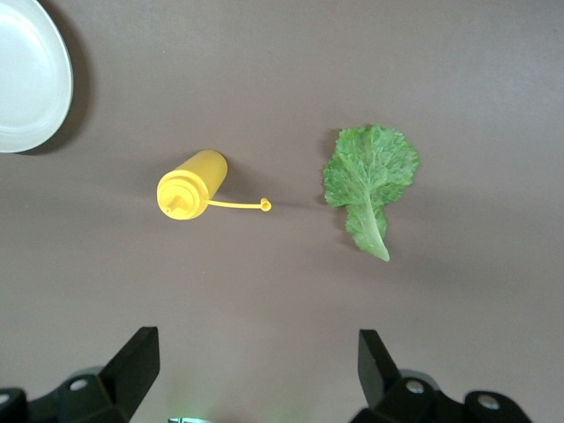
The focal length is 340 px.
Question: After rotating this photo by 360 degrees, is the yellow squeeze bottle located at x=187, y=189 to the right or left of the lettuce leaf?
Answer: left

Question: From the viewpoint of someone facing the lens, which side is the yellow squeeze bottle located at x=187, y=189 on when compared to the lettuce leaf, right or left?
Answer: right

